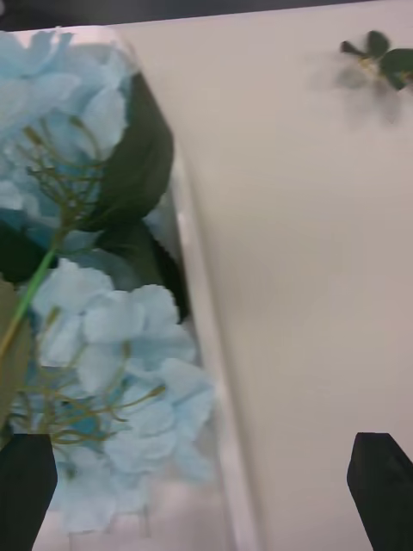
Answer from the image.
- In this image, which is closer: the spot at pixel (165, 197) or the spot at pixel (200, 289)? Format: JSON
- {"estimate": "spot at pixel (200, 289)"}
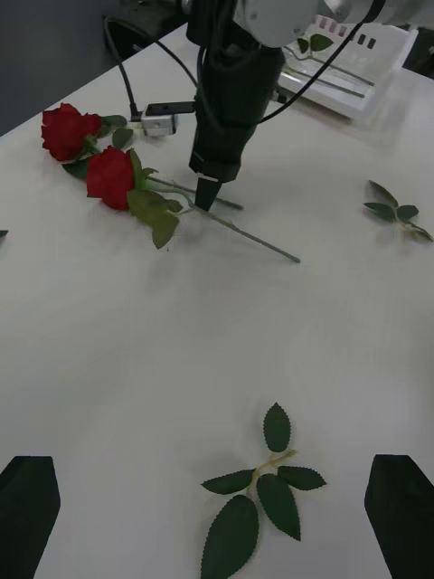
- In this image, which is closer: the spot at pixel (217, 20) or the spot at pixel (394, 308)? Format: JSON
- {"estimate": "spot at pixel (217, 20)"}
